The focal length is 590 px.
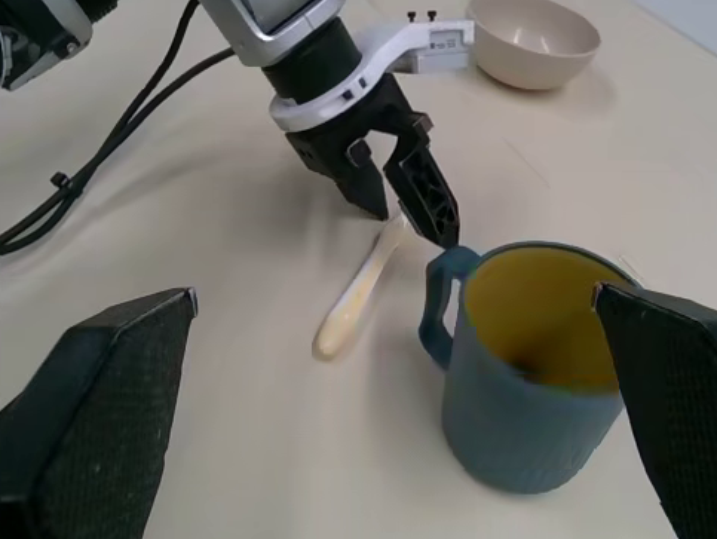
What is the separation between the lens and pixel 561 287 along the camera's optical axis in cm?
24.7

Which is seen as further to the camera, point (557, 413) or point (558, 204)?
point (558, 204)

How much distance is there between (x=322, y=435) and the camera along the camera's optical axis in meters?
0.275

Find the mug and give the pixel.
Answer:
[527, 361]

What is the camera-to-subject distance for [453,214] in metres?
0.324

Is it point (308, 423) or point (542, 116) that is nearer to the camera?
point (308, 423)

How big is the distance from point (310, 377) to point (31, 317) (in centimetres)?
14.8

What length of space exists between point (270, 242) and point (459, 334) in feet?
0.522

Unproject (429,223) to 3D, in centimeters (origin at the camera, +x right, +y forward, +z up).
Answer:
(3.9, 31.8, 2.5)

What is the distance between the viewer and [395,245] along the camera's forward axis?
0.361 m

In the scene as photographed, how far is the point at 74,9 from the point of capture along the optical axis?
0.783 ft

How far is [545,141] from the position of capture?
46.9 cm

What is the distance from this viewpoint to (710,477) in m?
0.070

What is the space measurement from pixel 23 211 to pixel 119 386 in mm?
326

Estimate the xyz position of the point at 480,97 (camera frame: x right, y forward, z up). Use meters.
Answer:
(0.105, 0.499, 0.149)

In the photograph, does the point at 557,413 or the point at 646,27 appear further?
the point at 646,27

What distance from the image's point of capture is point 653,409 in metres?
0.083

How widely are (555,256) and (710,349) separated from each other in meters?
0.176
